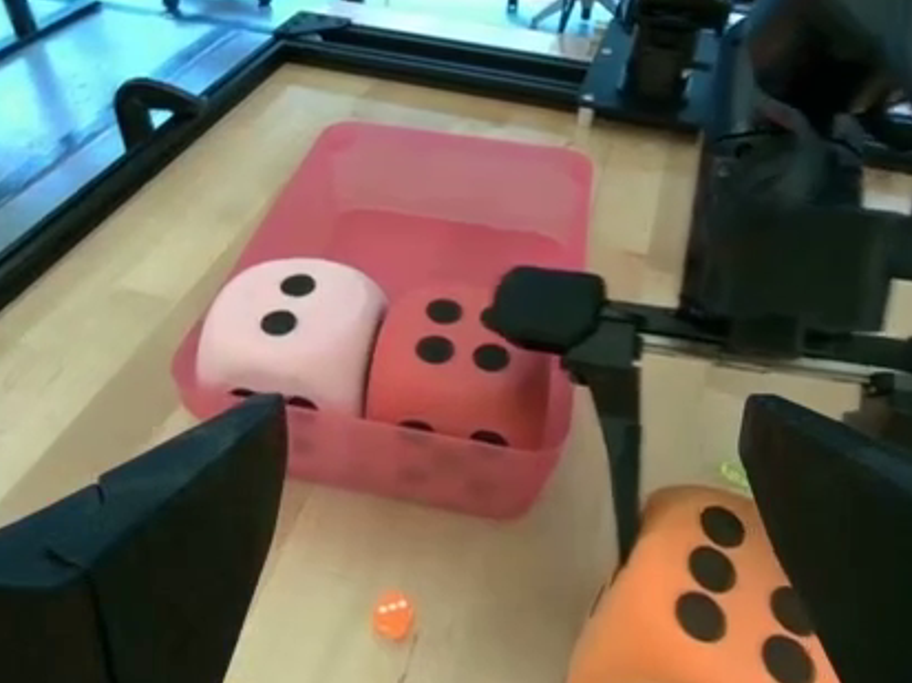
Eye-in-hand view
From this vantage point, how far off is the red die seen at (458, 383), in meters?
0.308
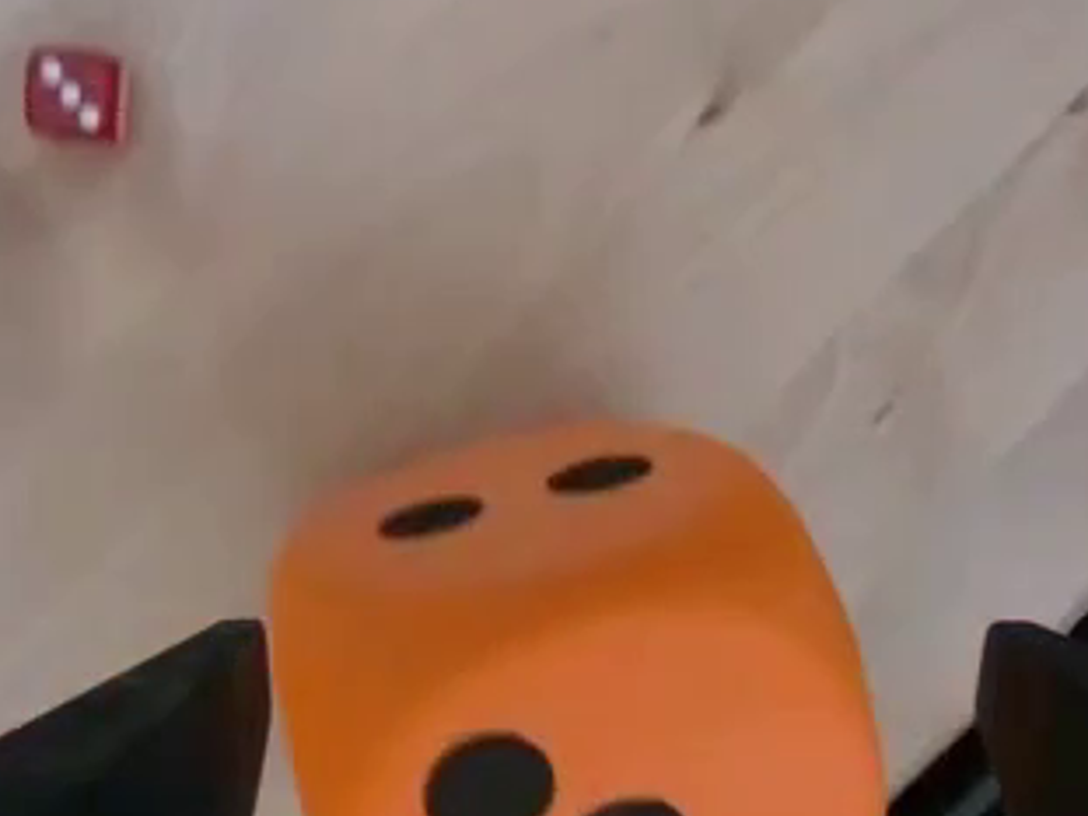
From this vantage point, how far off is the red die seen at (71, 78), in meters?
0.172
